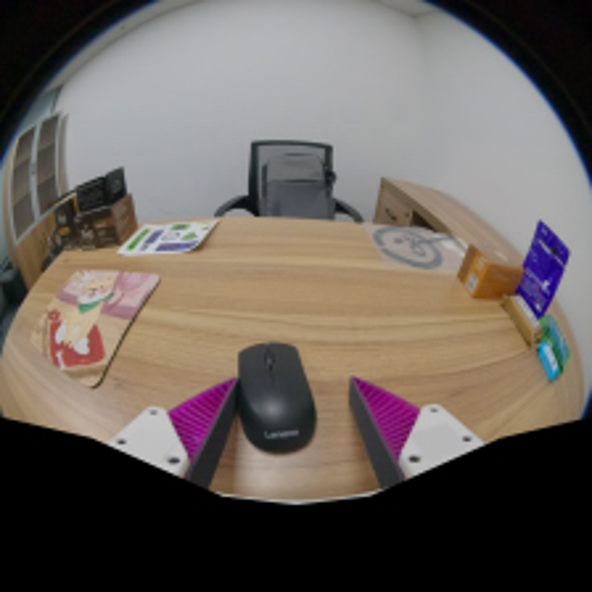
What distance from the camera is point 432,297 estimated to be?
1.029ft

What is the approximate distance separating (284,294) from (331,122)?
1413mm

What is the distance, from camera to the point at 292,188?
37.33 inches

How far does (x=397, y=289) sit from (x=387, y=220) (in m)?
0.882

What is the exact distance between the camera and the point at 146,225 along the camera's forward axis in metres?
0.454

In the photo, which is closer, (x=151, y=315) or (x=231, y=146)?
(x=151, y=315)

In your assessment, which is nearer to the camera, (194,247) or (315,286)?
(315,286)

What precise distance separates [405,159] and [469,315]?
57.81 inches

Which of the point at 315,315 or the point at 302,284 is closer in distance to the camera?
the point at 315,315

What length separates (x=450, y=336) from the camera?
0.254 m

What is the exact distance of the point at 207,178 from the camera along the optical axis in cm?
139.0

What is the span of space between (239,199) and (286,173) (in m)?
0.257

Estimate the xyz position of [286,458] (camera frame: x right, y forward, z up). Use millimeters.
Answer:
(-8, 149, -129)

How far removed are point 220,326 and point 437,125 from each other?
1.749 metres

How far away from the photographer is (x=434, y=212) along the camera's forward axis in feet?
2.216

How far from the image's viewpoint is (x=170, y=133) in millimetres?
1125

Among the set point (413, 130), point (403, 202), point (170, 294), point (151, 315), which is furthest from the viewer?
point (413, 130)

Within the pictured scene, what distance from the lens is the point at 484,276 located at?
0.951 feet

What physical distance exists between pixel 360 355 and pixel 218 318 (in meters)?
0.165

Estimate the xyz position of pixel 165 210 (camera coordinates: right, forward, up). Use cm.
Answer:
(-102.6, 150.9, 66.5)

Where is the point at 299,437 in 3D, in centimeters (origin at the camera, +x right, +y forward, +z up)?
(0.3, 14.4, -10.3)

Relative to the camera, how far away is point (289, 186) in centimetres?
94.6

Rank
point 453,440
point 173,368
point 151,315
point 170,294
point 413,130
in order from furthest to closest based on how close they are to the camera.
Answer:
point 413,130
point 170,294
point 151,315
point 173,368
point 453,440
